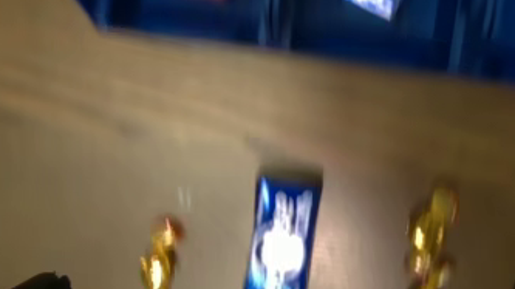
Looking at this photo directly, which side of the picture is the gold candy at pixel (x=160, y=260) on, right or left?
1) left 2) right
1)

Suppose a sheet of paper hides the photo's left half. Would most of the gold candy at pixel (x=160, y=260) be hidden?
1) no 2) yes
2)

